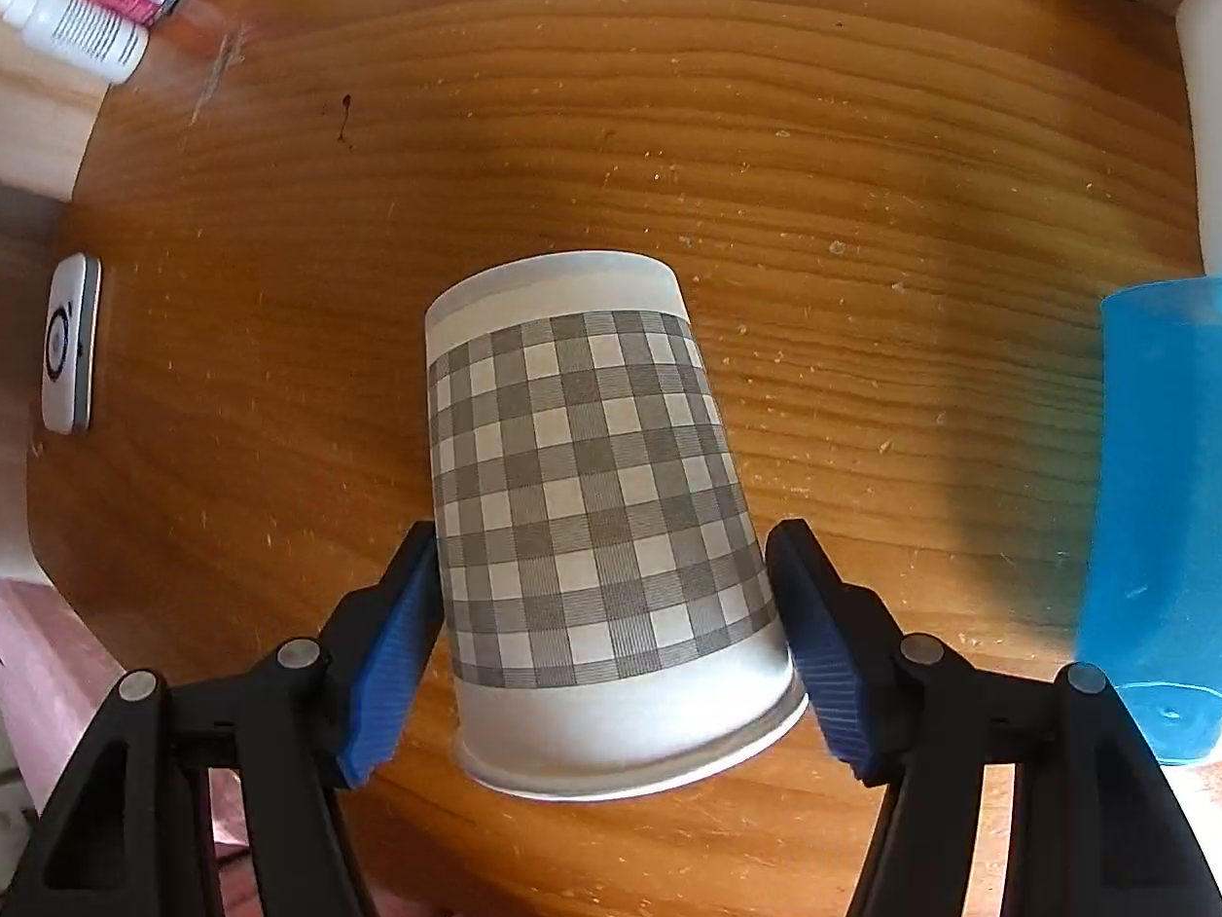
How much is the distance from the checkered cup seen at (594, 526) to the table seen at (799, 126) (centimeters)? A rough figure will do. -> 12 cm.
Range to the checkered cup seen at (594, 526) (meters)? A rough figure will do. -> 0.08 m.
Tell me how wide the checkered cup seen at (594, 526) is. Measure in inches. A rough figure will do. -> 2 in.
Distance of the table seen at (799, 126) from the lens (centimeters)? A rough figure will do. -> 14 cm.
